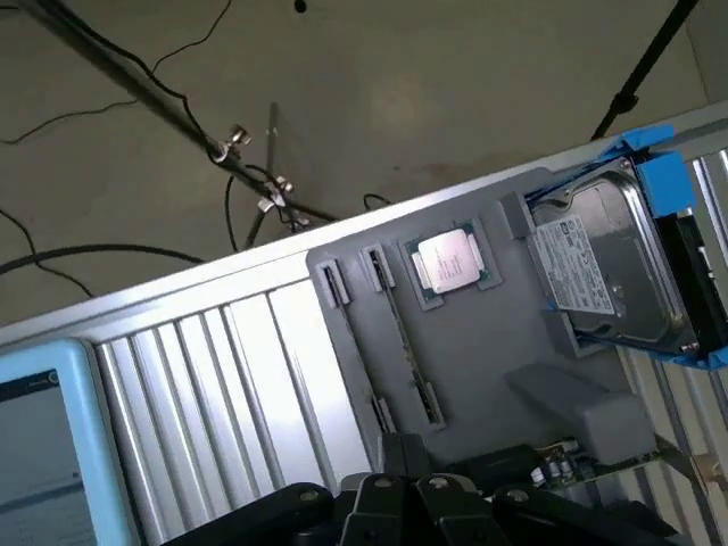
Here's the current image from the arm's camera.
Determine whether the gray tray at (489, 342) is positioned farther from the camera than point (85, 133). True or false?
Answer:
False
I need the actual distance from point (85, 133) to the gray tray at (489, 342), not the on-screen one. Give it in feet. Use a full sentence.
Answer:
Point (85, 133) and the gray tray at (489, 342) are 4.4 ft apart.
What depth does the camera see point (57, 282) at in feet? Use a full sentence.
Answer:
The distance between the lens and point (57, 282) is 4.1 ft.
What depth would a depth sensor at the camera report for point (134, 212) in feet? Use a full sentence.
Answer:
The estimated depth of point (134, 212) from the camera is 4.0 ft.
